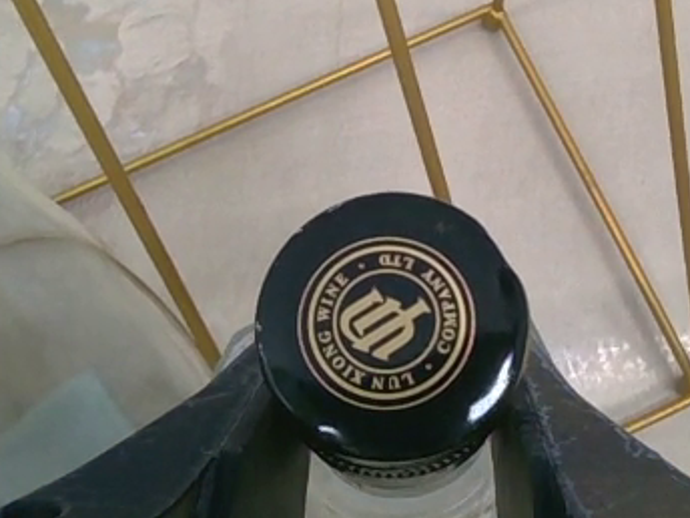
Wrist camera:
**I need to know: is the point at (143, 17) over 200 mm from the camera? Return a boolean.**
True

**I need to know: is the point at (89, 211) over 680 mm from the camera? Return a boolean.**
False

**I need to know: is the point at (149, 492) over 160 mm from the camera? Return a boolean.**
False

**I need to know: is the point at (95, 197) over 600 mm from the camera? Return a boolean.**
False

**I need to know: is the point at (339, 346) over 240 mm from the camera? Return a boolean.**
False

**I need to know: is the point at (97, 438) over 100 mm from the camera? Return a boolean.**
True

